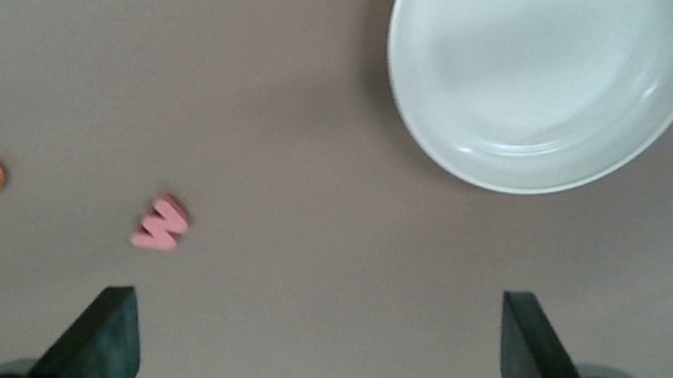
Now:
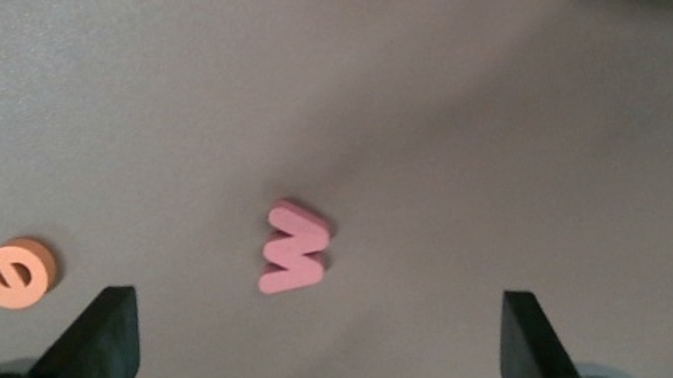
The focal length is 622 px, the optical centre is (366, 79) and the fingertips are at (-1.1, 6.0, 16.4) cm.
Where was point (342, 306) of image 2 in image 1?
[180, 270]
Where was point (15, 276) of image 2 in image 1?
out of view
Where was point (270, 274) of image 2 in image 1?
[139, 234]
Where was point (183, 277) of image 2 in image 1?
[83, 216]
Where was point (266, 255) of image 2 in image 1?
[142, 223]
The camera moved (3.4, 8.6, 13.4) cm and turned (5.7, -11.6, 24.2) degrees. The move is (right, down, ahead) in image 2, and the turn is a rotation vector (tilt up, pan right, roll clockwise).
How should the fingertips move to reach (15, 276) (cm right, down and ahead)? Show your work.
Match in image 1: out of view, so can't triangulate
Estimated depth ≈ 23.1 cm
Right of the camera ≈ -13.2 cm
Down from the camera ≈ 7.4 cm
From the fingertips = (right, down, depth) − fingertips = (-13.2, 7.4, 23.1) − (-1.1, 6.0, 16.4) = (-12.1, 1.4, 6.7) cm
If I closed now, would that point be between the fingertips? no
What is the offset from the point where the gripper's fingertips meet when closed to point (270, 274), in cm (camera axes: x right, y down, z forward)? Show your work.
Match in image 1: (139, 234)
Lens distortion: small
Corrected for the turn = (139, 234) rotated by (-5.7, 11.6, -24.2) degrees = (359, 346)
Parallax in x = 359 − 270 = 89 px
Pixels from centre = 359 − 366 = -7 px
Depth = (focal length × move right − pixels from centre × move ahead) ÷ parallax = (622 × 3.4 − (-7) × 13.4) ÷ 89 = (2114.8 − (-93.8)) ÷ 89 = 2208.6 ÷ 89 = 24.8 cm
Right of the camera = (x − centre x) × depth ÷ focal length = (270 − 366) × 24.8 ÷ 622 = -3.8 cm
Down from the camera = (y − centre y) × depth ÷ focal length = (274 − 79) × 24.8 ÷ 622 = 7.8 cm
From the fingertips = (right, down, depth) − fingertips = (-3.8, 7.8, 24.8) − (-1.1, 6.0, 16.4) = (-2.7, 1.8, 8.4) cm
If I closed now, would that point be between the fingertips? no
